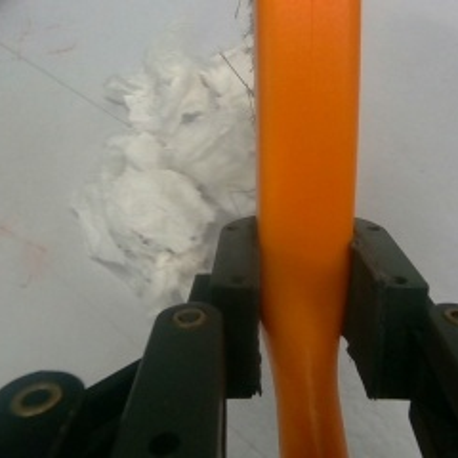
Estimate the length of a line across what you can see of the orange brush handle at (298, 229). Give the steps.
True size ≈ 2.0 cm
Opposite edges: (260, 229), (352, 229)
Size in pixels = 352 − 260 = 92 px
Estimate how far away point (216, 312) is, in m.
0.073
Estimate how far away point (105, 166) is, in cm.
24.1
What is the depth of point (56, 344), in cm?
21.2
